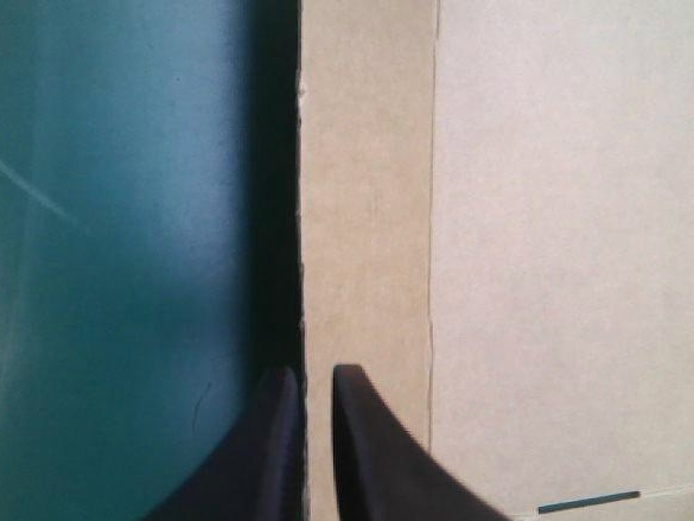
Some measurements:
[request] how far till the fingertips are even with the box at (528, 237)
Round it.
[reply] Approx. 0.16 m.
[request] In this wrist-cam shot, is the box at (528, 237) on the left or the right side of the fingers?
[reply] Right.
